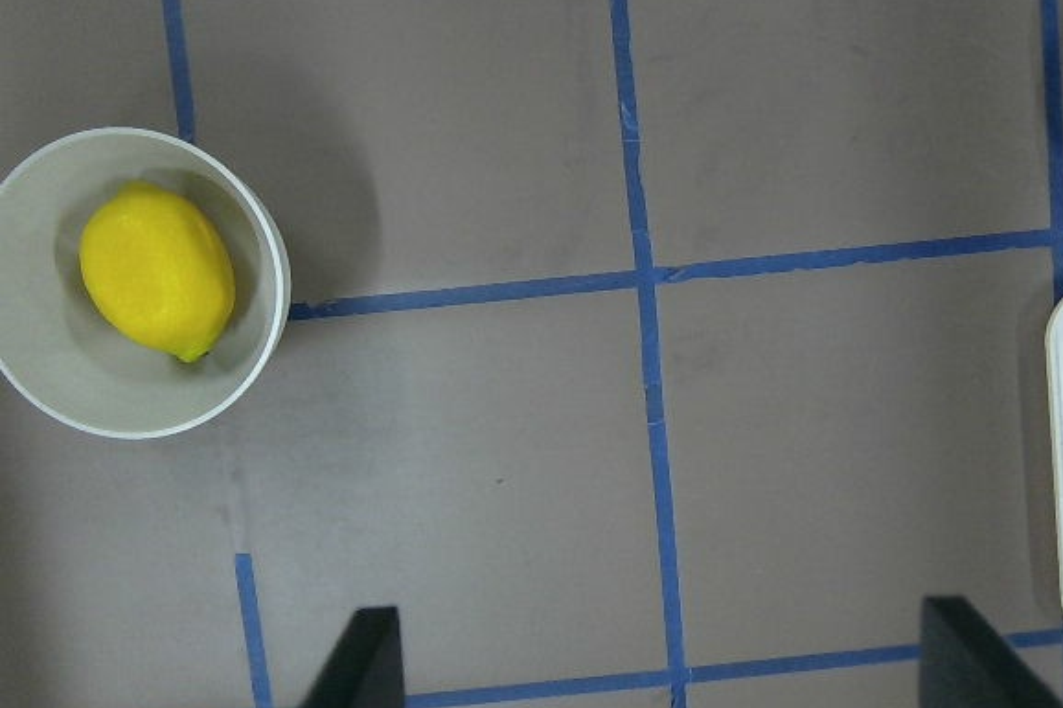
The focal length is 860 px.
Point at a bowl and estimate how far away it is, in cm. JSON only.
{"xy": [56, 392], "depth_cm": 42.9}
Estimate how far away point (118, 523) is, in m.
0.496
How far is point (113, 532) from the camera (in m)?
0.497
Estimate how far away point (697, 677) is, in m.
0.511
